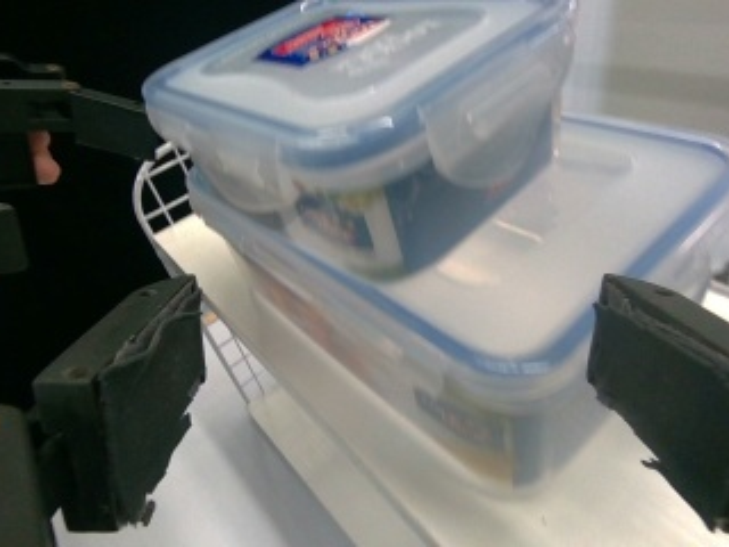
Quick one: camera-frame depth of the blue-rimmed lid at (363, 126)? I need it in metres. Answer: It's about 0.107 m away.
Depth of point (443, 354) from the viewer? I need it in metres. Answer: Depth: 0.122 m.
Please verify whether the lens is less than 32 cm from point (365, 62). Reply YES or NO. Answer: YES
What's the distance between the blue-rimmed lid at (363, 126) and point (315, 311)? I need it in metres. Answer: Roughly 0.087 m.
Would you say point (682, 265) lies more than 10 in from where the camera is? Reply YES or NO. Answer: NO
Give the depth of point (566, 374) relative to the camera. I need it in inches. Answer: 4.5 in from the camera.
